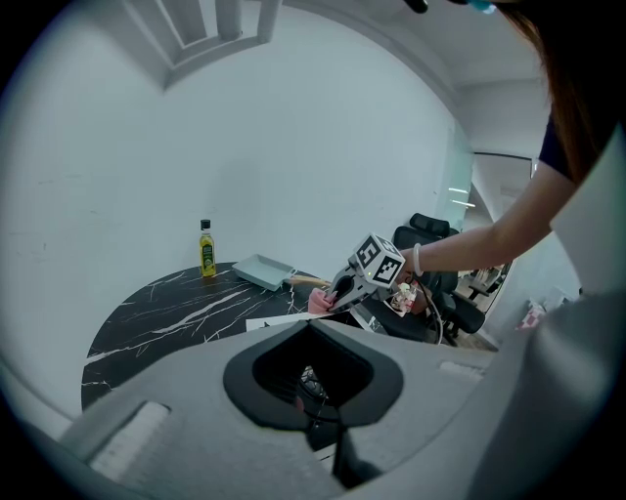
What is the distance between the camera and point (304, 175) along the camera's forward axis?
795 millimetres

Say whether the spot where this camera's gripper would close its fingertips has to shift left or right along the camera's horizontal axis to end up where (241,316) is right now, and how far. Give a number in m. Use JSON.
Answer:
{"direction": "left", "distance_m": 0.193}

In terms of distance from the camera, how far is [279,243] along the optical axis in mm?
901

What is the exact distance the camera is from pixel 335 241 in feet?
3.375

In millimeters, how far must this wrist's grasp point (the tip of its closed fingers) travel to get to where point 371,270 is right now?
183

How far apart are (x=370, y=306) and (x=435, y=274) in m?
0.628

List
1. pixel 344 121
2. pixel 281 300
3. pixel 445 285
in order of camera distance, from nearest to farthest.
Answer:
pixel 281 300 < pixel 344 121 < pixel 445 285

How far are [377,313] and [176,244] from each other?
4.257 ft

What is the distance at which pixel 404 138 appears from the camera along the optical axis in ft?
2.943

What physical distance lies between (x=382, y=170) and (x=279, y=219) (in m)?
0.821

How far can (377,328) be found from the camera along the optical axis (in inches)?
15.64

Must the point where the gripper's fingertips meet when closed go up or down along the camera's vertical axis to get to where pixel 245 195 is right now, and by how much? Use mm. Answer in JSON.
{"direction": "up", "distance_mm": 333}

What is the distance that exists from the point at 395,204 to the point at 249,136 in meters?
1.142

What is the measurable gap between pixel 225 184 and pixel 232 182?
0.038 m

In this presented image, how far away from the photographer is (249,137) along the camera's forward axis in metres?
0.632

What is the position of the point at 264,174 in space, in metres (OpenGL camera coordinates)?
(-0.240, 0.394, -0.729)

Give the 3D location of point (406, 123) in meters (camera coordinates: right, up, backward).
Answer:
(0.785, 1.006, -0.854)

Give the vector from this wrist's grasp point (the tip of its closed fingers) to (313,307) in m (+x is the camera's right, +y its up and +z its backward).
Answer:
(0.001, -0.083, -0.211)

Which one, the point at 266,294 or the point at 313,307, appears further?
the point at 266,294

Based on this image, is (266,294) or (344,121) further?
(344,121)

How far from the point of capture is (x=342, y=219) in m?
0.982

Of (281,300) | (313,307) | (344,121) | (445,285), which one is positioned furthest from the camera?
(445,285)

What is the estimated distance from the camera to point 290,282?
1.712 ft

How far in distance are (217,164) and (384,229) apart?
4.113 ft

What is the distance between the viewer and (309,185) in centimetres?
82.5

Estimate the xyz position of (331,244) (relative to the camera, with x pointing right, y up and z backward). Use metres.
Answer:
(0.152, 0.019, -1.025)

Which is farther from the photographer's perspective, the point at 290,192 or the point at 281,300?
the point at 290,192
